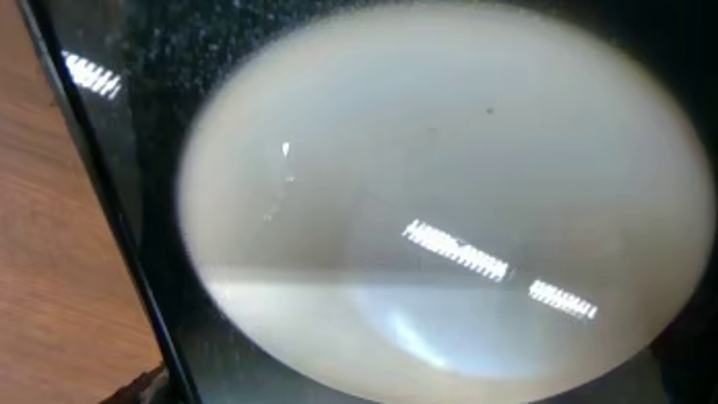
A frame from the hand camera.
Tell me the distance between the camera and point <194, 190>. A rough figure will do. Write numbers in words.
Answer:
Seven centimetres
Tell me the distance between the camera and point <541, 192>. A rough figure will do. Write numbers in words.
Answer:
Seven centimetres
Tell me the distance between the camera and point <91, 400>. A rough figure will do. Write numbers in words.
Answer:
Thirty-seven centimetres
Tell me the distance between the camera and point <601, 31>. A rough figure will do. Write numbers in words.
Answer:
Six centimetres
Tell me the distance between the camera and point <650, 223>. A rough figure will do. Write numbers in words.
Answer:
Seven centimetres
Tell me the distance between the camera and point <331, 9>. A rough figure will do. Write numbers in words.
Answer:
Six centimetres
is point <520, 3> further away than 10 centimetres from cam
Answer:
No
